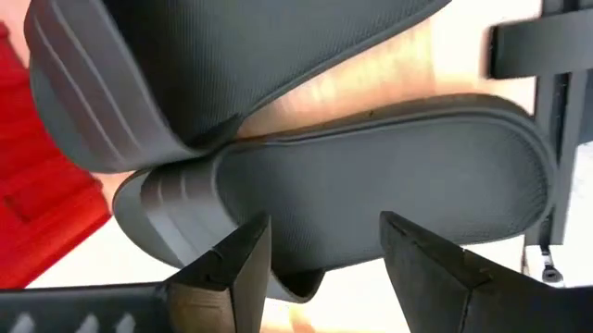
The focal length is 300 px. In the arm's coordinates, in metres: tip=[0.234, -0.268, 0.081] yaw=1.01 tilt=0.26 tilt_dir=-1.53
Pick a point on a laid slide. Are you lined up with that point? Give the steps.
Laid slide: at (441, 160)
Where the gripper would land: (344, 145)
Error right in the picture ≈ 0.052 m
Error up in the picture ≈ -0.004 m
Picture right, in the arm's axes = (cos(yaw), sin(yaw)) = (cos(1.01), sin(1.01)) = (0.532, 0.847)
Picture up, in the arm's axes = (-sin(yaw), cos(yaw)) = (-0.847, 0.532)
Move = error right × picture right + error up × picture up = 0.052 × (0.532, 0.847) + (-0.004) × (-0.847, 0.532) = (0.031, 0.042) m
Target = tip + move = (0.234, -0.268) + (0.031, 0.042) = (0.265, -0.226) m
Length of the move = √(0.031² + 0.042²) = 0.052 m
Lined up (within 0.02 m)? 0.052 ≥ 0.02, so no
